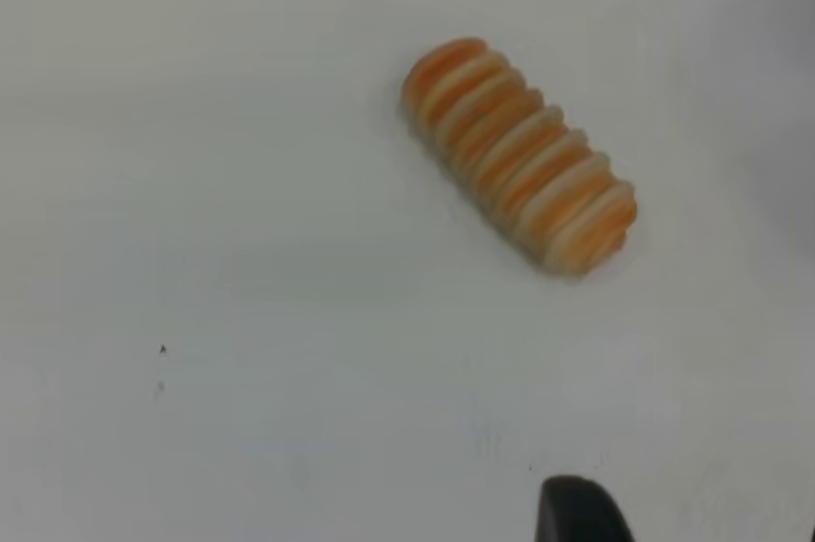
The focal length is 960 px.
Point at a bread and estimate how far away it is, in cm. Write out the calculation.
Pixel: (521, 155)
Edge pixels: (418, 60), (612, 254)
Span in pixels = sqrt((612 - 418)^2 + (254 - 60)^2) = 274 px
Actual span ≈ 14.5 cm
Depth = focal length * actual span / span in pixels = 960 * 14.5 / 274 = 50.8 cm
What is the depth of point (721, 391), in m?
0.48
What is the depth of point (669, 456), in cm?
47.1
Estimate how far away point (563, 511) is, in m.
0.11
